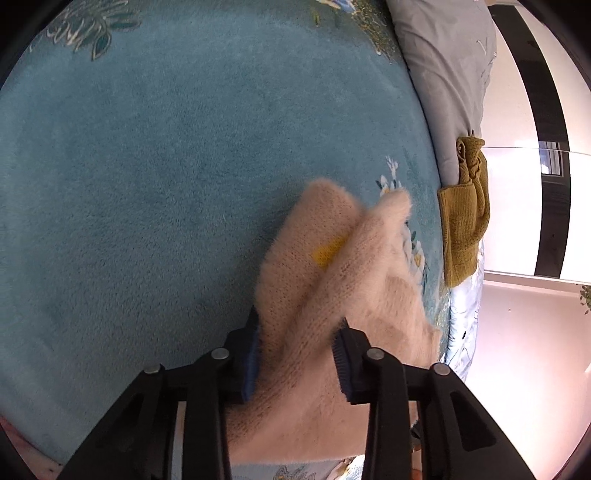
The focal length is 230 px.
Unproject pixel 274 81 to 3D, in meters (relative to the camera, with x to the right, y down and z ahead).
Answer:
(-0.014, -0.119, 0.123)

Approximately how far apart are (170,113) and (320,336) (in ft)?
0.442

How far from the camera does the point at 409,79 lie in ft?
0.969

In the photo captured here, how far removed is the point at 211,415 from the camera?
0.160 feet

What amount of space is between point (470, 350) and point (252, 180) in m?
1.169

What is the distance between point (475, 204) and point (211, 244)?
1.693 ft

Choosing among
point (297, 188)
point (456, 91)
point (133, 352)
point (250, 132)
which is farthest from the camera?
point (456, 91)

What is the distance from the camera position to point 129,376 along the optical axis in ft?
0.268

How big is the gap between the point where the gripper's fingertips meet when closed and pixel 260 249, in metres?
0.042

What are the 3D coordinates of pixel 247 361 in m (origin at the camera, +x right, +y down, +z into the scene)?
(-0.017, 0.039, 0.076)

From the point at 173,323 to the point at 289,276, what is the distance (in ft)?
0.216

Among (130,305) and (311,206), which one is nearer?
(130,305)

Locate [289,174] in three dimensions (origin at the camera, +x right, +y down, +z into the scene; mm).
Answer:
(-3, -51, 139)

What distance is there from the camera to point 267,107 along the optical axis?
0.123 metres

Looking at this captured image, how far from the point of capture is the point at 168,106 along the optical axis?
0.279ft

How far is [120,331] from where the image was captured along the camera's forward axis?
8.2cm

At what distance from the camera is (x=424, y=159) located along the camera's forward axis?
0.313 meters

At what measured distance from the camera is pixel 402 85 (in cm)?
27.0

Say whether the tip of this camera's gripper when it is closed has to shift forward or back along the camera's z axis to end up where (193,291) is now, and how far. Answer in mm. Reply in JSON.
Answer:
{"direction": "back", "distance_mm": 23}

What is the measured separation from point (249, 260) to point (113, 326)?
8.4 centimetres

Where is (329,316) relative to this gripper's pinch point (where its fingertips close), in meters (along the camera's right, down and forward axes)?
(0.017, -0.005, -0.024)

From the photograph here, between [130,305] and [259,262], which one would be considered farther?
[259,262]

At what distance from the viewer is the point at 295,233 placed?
12.5 centimetres

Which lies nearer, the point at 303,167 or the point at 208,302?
the point at 208,302

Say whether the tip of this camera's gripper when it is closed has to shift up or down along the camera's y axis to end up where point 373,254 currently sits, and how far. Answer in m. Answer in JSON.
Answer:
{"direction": "up", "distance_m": 0.034}

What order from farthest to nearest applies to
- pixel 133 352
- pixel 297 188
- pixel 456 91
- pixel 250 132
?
pixel 456 91 > pixel 297 188 > pixel 250 132 > pixel 133 352
